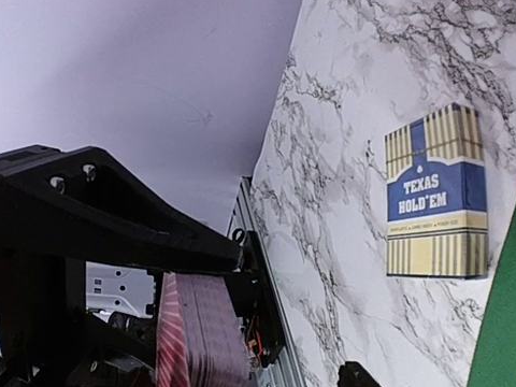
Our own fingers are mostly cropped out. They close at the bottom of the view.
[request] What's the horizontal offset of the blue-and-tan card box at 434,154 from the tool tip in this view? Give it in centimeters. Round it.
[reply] 10 centimeters right.
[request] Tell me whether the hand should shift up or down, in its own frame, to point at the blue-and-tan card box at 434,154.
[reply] Up.
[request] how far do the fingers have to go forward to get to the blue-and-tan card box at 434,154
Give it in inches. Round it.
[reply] 4 inches.
